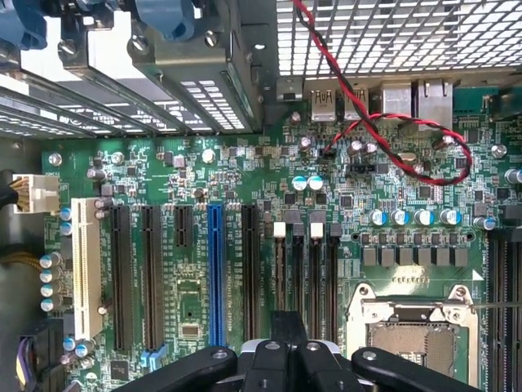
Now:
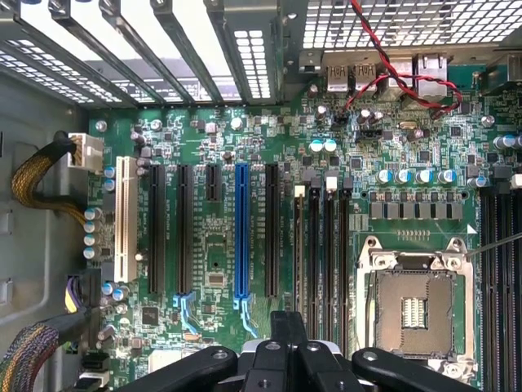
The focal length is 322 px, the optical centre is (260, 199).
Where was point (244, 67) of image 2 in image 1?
[204, 108]
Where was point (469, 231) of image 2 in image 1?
[474, 277]
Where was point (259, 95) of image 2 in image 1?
[232, 127]
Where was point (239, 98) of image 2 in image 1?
[210, 128]
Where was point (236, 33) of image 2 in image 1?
[183, 83]
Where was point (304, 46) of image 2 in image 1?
[281, 73]
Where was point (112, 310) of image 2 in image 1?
[78, 365]
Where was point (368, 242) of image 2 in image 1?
[359, 290]
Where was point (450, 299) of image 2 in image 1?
[452, 353]
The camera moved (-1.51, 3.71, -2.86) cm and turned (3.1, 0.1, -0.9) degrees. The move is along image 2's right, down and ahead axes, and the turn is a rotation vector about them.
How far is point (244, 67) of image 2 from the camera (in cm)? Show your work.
Match in image 1: (204, 108)
Lens distortion: small
Without the rotation = (204, 108) rotated by (-3.1, -0.1, 0.9) degrees = (205, 126)
Parallax in y = 126 - 67 = 59 px
Pixels from centre = 126 - 199 = -73 px
Depth = (focal length * move down - pixels from centre * move ahead) / parallax = (322 * 3.71 - (-73) * (-2.86)) / 59 = (1194.62 - 208.78) / 59 = 985.84 / 59 = 16.7 cm
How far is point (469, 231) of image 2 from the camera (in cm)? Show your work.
Match in image 1: (474, 277)
Lens distortion: small
Without the rotation = (474, 277) rotated by (-3.1, -0.1, 0.9) degrees = (475, 299)
Parallax in y = 299 - 231 = 68 px
Pixels from centre = 299 - 199 = 100 px
Depth = (focal length * move down - pixels from centre * move ahead) / parallax = (322 * 3.71 - 100 * (-2.86)) / 68 = (1194.62 - (-286)) / 68 = 1480.62 / 68 = 21.8 cm
